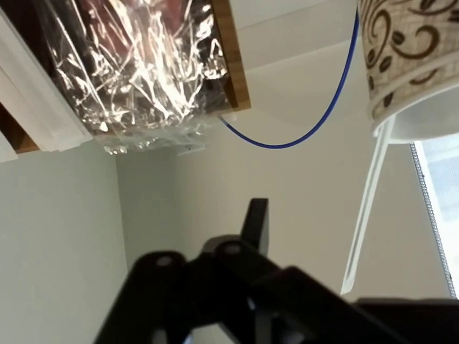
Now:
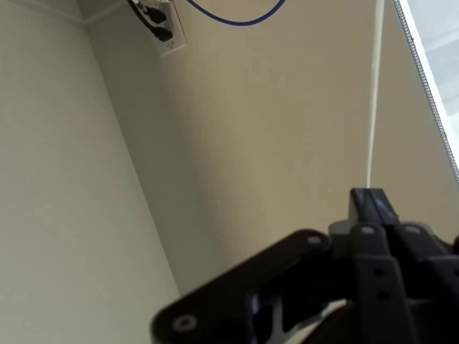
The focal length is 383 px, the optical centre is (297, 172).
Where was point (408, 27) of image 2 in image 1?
[414, 144]
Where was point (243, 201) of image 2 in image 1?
hidden
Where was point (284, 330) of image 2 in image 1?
on the gripper
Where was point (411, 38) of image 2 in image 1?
[415, 151]
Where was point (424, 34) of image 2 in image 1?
[428, 148]
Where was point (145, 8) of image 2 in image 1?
hidden
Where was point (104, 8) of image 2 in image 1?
hidden
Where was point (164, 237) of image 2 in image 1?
hidden
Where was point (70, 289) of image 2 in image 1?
out of view
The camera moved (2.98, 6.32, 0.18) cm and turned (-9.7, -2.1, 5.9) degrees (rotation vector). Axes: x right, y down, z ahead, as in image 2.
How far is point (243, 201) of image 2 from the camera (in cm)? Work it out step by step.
Match in image 1: hidden, so can't triangulate
Estimated depth ≈ 82.1 cm
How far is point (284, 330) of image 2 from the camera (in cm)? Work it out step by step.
Match in image 1: it moves with the camera, so can't triangulate
Estimated depth ≈ 11.1 cm
